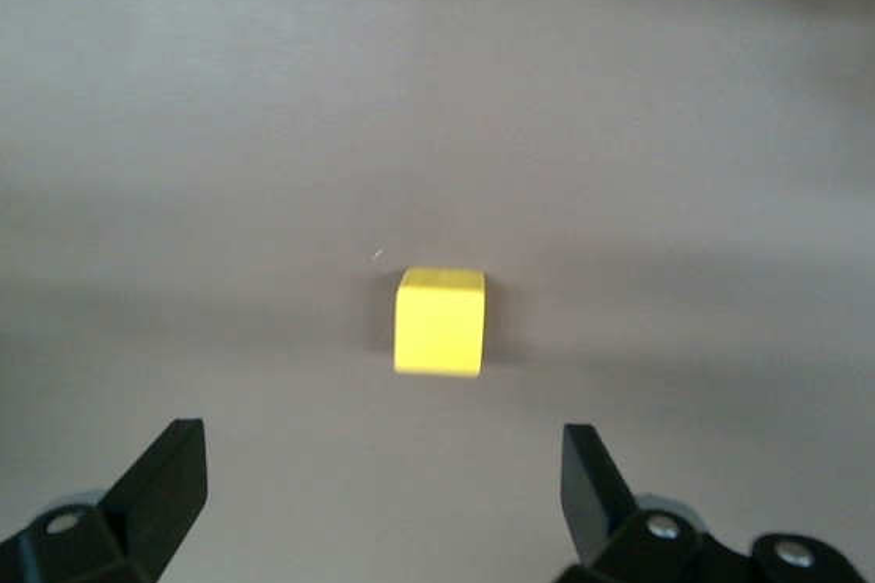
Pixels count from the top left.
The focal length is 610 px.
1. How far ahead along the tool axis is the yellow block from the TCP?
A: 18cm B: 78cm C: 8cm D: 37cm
A
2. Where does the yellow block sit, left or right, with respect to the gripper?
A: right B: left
A
